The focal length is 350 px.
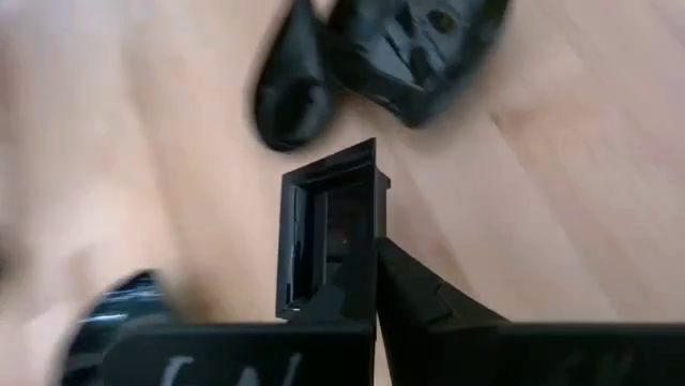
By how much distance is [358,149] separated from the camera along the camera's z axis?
0.12 meters

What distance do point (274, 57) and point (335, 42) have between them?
3.8 centimetres

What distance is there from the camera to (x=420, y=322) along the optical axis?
60 millimetres

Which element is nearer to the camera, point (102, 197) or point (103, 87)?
point (102, 197)

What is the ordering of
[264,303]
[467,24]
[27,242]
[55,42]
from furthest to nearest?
[55,42], [27,242], [264,303], [467,24]

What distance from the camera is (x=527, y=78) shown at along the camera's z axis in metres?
0.16

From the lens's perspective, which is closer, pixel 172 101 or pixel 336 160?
pixel 336 160

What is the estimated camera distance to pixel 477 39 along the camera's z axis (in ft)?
0.48

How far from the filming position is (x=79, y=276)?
227 millimetres

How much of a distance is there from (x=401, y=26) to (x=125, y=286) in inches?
7.62

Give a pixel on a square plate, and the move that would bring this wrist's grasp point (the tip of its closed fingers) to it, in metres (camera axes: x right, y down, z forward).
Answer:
(326, 231), offset (-0.017, -0.006, 0.021)

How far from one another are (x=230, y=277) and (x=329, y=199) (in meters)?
0.09

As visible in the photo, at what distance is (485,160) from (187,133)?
17.8cm

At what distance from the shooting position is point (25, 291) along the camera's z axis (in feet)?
0.79

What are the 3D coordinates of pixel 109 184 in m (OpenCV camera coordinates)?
(-0.160, -0.008, 0.234)

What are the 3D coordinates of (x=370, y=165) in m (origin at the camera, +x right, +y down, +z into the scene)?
(0.009, -0.010, 0.118)

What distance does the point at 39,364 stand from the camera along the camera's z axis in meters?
0.22

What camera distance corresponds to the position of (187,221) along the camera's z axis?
0.683 feet
